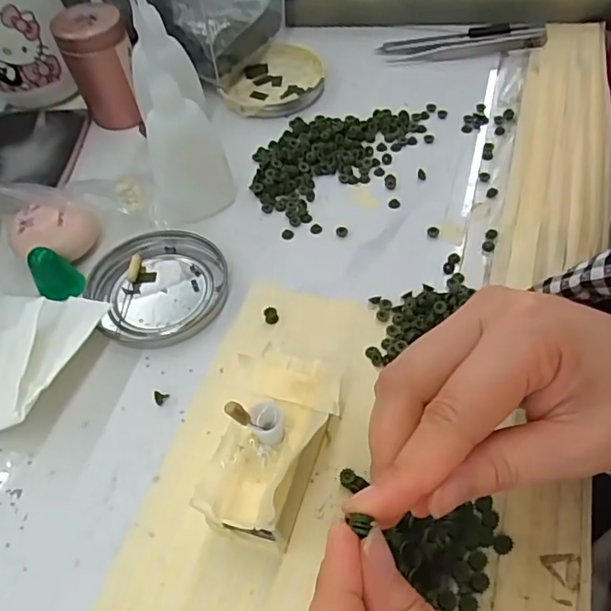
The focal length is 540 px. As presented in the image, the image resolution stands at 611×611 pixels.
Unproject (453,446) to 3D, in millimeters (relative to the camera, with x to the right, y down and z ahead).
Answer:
(45, 43, 157)

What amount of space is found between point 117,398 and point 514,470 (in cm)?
20.4

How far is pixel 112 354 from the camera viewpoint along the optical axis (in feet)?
0.985

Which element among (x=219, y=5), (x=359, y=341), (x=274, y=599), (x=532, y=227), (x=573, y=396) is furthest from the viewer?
(x=219, y=5)

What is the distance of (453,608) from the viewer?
204 mm

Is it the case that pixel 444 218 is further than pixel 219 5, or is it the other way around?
pixel 219 5

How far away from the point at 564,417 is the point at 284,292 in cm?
18.1

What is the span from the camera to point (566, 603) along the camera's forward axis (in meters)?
0.201

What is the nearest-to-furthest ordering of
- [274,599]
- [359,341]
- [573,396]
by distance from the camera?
[573,396] < [274,599] < [359,341]

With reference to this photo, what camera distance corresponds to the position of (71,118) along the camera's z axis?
43.1 centimetres

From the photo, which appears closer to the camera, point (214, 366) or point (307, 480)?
point (307, 480)

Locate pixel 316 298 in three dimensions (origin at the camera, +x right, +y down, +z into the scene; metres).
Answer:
(0.007, -0.003, 0.314)

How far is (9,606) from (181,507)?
8.0 cm

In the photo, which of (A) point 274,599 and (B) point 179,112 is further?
(B) point 179,112

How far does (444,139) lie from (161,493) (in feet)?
0.965

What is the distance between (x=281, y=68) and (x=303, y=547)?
0.369 metres

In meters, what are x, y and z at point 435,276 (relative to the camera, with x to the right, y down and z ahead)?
(0.076, -0.016, 0.315)

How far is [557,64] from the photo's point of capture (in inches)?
16.50

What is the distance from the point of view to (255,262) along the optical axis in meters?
0.333

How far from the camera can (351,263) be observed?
1.082 feet

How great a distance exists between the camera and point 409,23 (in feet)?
1.583

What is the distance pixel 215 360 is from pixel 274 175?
0.465ft

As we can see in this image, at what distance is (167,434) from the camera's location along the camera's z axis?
0.890 feet
